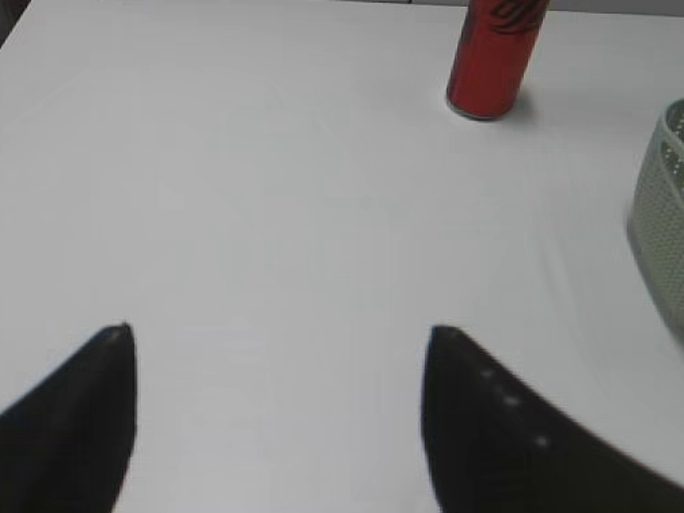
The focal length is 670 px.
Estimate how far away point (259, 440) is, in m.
0.35
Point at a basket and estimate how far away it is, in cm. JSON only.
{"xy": [665, 197], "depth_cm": 39.2}
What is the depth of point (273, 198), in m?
0.48
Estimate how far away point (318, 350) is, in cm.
39.1
